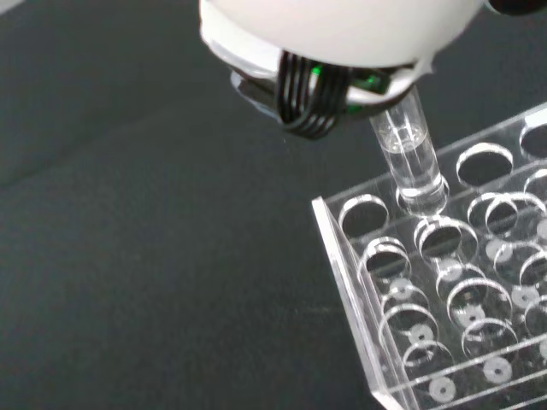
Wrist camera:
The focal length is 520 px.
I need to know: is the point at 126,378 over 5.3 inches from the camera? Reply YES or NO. YES.
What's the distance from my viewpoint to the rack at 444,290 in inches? Approximately 9.9 inches.
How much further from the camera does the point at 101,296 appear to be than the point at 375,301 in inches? Approximately 3.1 inches.
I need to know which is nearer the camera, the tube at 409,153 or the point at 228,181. The tube at 409,153.
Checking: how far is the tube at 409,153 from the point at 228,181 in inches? Approximately 6.3 inches.
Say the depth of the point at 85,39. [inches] Approximately 21.5 inches.
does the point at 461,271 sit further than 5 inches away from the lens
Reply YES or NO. YES.
